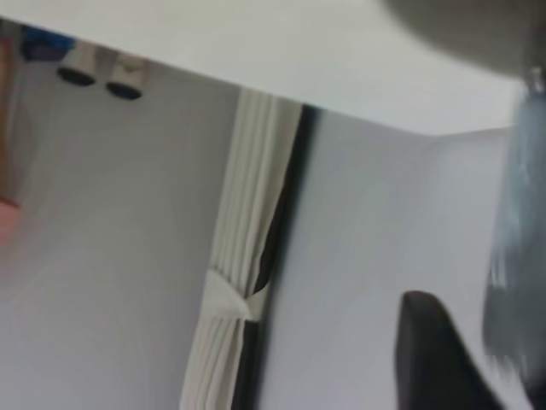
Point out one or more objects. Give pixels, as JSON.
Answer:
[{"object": "spoon", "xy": [516, 239]}]

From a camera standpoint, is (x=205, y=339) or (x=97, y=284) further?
(x=97, y=284)

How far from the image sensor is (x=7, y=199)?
52.54 inches

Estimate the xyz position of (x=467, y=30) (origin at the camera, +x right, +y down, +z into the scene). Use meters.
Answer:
(0.122, -0.117, 0.342)

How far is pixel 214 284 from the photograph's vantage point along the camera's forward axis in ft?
4.036

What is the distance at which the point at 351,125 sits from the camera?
94.5 centimetres

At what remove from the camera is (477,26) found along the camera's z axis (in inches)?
13.23

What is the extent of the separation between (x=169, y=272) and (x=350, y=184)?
0.724 m

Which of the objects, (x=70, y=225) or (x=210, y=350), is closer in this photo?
(x=210, y=350)

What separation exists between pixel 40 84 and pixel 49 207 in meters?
0.315

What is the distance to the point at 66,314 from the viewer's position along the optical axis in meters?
1.383

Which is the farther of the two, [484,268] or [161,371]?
[161,371]

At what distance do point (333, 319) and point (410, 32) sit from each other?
577 mm

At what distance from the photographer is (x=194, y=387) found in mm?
1233

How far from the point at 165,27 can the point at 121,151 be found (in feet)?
3.228

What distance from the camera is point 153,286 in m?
1.433

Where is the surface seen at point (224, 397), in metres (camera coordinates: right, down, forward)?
(-0.123, 0.424, 1.196)

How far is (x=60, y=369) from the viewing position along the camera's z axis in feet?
4.536
